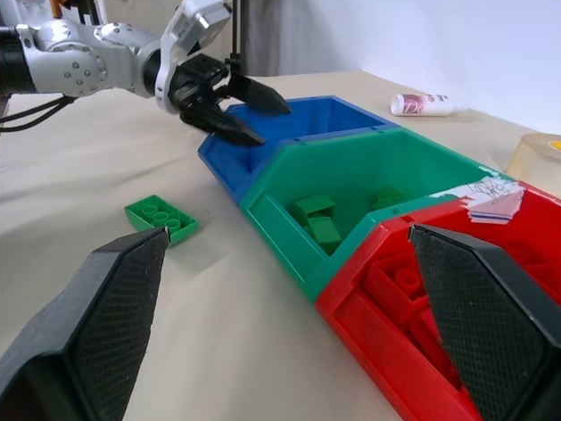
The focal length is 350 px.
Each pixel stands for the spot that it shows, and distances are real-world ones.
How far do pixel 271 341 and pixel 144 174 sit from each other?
25.5cm

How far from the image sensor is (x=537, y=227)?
25.7 centimetres

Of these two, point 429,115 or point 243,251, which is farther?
point 429,115

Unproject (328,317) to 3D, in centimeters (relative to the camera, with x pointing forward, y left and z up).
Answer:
(21.4, -2.9, -6.5)

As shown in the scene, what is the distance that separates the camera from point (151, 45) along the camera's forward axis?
331 millimetres

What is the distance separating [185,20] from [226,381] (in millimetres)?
271

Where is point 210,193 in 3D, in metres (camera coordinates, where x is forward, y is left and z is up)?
(0.374, 0.074, 0.019)

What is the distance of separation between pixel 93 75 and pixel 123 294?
31.8cm

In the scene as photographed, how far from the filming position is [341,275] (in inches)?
8.45

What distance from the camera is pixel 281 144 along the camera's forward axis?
29.7 cm

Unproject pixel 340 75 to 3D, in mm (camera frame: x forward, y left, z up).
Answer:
(902, -153, 347)

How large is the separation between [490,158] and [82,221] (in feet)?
1.717

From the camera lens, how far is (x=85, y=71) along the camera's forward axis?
314 millimetres

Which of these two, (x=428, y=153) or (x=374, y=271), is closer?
(x=374, y=271)

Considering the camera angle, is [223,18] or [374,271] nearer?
[374,271]

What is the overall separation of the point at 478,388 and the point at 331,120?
0.395m

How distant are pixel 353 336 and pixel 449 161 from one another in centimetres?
19.0

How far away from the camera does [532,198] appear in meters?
0.260

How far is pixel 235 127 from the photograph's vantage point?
322 mm

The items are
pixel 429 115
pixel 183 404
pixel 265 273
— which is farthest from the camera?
pixel 429 115

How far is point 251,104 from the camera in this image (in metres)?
0.370

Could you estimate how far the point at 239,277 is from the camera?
278mm

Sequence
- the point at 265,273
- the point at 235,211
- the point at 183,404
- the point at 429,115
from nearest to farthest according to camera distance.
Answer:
the point at 183,404, the point at 265,273, the point at 235,211, the point at 429,115
